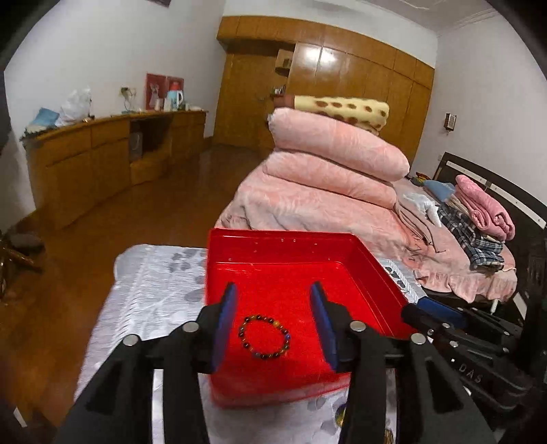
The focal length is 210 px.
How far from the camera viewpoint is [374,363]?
54mm

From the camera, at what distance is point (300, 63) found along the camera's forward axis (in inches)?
92.57

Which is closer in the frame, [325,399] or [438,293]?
[325,399]

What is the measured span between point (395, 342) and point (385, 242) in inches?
29.53

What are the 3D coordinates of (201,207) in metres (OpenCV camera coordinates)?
(-0.520, -0.184, 1.443)

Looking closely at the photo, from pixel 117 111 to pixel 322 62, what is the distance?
276.2 centimetres

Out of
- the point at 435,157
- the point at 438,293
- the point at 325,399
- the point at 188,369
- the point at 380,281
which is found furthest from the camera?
the point at 435,157

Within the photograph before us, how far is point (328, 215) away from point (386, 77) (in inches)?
124.08

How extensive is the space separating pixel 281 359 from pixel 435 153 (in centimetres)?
328.3

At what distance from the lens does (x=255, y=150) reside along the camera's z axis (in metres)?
3.374

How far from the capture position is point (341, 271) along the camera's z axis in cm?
37.2

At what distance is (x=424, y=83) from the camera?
206.7 centimetres

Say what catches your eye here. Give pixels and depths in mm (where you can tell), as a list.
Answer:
- bracelet [265, 337]
- wood cabinet [103, 154]: 1014 mm

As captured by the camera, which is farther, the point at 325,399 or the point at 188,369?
the point at 325,399

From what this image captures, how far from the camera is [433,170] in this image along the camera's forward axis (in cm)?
222.9

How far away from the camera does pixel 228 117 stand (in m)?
3.364

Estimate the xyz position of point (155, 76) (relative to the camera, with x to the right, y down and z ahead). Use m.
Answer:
(-1.328, -1.748, 1.578)

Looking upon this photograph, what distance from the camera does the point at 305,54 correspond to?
2.256m
